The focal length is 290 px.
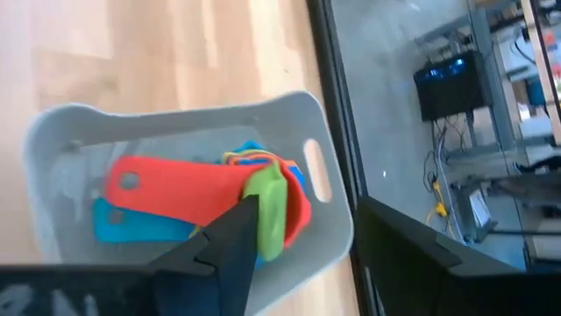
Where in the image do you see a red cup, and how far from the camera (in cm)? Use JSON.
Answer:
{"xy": [188, 188], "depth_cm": 17.2}

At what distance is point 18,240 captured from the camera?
0.551 feet

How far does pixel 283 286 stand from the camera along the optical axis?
0.647 ft

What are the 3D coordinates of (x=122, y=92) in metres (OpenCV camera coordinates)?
(-0.123, -0.049, 0.220)

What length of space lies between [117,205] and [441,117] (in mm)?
3039

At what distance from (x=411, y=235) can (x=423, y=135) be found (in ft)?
9.60

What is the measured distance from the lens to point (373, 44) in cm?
236.8

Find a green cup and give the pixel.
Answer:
(267, 211)

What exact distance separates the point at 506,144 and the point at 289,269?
325.1 centimetres

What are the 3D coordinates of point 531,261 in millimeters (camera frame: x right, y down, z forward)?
(3316, 1389, 3729)

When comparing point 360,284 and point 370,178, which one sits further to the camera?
point 370,178

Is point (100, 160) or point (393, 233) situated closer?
point (393, 233)

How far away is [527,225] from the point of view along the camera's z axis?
3.52 metres

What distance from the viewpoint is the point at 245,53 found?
1.010ft

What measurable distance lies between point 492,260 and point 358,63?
227.0cm

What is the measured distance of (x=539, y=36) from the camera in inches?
107.21

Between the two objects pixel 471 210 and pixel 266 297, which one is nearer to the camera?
pixel 266 297

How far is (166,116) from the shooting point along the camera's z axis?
0.620ft

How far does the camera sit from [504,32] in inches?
122.58
